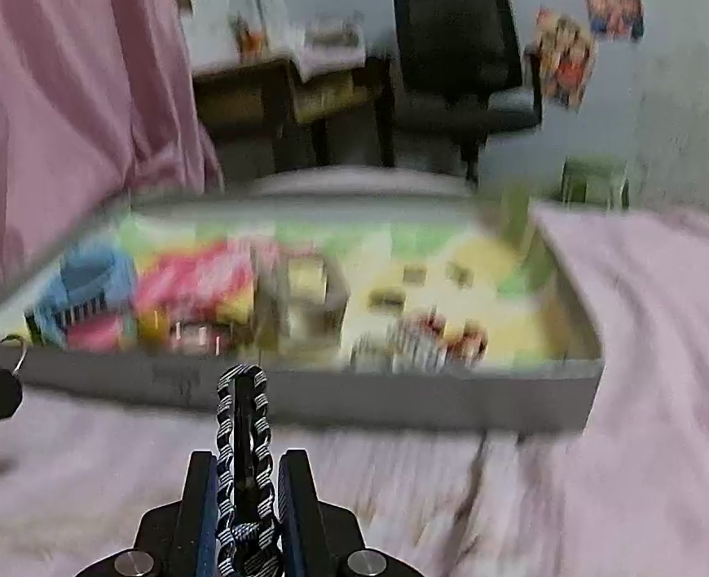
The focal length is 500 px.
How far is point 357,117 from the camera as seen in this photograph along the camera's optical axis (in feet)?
6.758

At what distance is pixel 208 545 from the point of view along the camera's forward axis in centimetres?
8.1

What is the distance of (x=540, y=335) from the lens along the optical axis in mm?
258

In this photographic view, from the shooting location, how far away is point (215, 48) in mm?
1425

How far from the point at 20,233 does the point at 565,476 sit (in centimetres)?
78.2

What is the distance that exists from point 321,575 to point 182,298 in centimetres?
26.8

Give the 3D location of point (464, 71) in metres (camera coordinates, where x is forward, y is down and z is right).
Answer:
(1.723, -0.802, 0.443)

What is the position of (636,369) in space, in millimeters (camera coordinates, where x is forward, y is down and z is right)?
(237, 38, 154)

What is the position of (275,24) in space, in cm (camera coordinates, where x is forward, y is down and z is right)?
(183.5, -108.2, -26.4)

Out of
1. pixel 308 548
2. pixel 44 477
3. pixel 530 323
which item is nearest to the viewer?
pixel 308 548

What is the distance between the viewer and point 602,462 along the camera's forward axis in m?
0.180

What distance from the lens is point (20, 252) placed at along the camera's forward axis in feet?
2.135

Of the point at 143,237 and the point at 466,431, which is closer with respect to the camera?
the point at 466,431

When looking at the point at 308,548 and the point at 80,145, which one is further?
the point at 80,145

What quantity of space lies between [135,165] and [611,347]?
36.33 inches

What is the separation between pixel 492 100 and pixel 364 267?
1728 millimetres

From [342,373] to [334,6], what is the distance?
2090mm

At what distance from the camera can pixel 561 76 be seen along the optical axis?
1816mm

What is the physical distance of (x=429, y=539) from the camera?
0.498ft

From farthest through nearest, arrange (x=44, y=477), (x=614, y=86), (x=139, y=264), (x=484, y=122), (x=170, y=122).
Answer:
(x=614, y=86) → (x=484, y=122) → (x=170, y=122) → (x=139, y=264) → (x=44, y=477)

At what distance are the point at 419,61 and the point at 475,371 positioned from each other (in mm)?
1800

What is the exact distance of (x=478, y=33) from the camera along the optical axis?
1662mm

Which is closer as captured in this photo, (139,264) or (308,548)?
(308,548)
